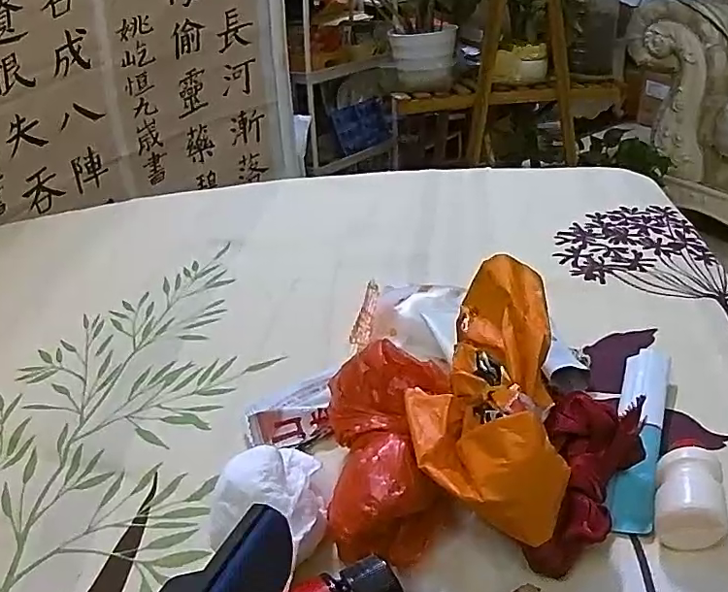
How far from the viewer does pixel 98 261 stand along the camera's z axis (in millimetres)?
435

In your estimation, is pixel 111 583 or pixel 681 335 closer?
pixel 111 583

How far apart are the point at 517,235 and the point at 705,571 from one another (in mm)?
257

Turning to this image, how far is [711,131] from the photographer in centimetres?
138.6

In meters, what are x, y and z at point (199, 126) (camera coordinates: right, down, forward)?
(-0.319, -0.311, 1.056)

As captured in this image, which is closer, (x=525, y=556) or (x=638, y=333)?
(x=525, y=556)

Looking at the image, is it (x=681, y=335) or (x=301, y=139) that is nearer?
(x=681, y=335)

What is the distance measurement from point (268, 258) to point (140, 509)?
202 mm

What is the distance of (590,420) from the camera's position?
198 millimetres

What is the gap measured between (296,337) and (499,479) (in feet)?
0.569

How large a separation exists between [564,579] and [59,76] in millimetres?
1001

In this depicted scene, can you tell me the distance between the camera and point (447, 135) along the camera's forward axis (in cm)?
142.1

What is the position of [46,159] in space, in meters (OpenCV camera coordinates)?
(-0.549, -0.230, 0.886)

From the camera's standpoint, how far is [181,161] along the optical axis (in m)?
1.059

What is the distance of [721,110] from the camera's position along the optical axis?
52.69 inches

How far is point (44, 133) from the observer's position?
867 mm

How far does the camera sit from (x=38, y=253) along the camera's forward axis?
18.65 inches
